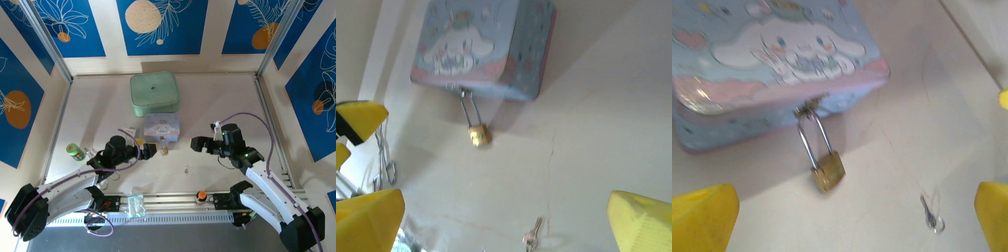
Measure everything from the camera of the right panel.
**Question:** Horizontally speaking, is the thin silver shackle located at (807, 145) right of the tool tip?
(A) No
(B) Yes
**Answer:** A

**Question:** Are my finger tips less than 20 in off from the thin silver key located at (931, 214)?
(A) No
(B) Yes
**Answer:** B

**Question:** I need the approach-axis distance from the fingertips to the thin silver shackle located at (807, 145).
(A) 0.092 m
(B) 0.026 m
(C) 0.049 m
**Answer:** A

